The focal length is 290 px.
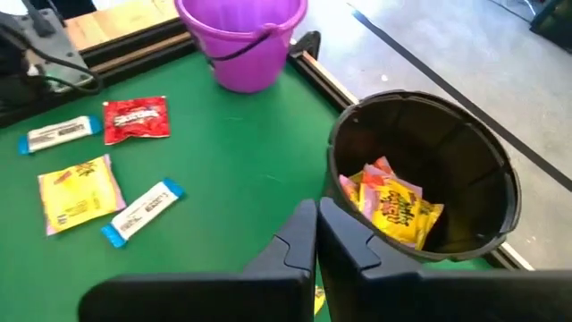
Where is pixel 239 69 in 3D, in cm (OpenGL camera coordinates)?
(-7.1, 12.4, -38.9)

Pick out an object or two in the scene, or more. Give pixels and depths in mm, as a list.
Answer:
- black bucket (424, 174): 371 mm

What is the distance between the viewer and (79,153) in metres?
0.380

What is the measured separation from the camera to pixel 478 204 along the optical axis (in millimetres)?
297

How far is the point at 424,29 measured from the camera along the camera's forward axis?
203.8 cm

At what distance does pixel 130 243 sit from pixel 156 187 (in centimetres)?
7.1

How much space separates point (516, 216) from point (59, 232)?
467 millimetres

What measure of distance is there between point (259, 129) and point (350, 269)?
37.5 centimetres

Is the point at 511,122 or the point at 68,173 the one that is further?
the point at 511,122

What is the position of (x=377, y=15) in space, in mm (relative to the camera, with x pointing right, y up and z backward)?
(620, 1050, -2075)

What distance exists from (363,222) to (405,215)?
126 millimetres

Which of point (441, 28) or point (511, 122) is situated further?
point (441, 28)

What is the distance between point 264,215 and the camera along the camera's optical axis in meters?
0.364

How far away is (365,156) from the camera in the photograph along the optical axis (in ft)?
1.267

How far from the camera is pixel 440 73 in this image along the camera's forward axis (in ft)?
5.963

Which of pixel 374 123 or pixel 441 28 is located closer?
pixel 374 123

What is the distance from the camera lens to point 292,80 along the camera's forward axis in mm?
482

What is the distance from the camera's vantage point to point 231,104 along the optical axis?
0.445 metres
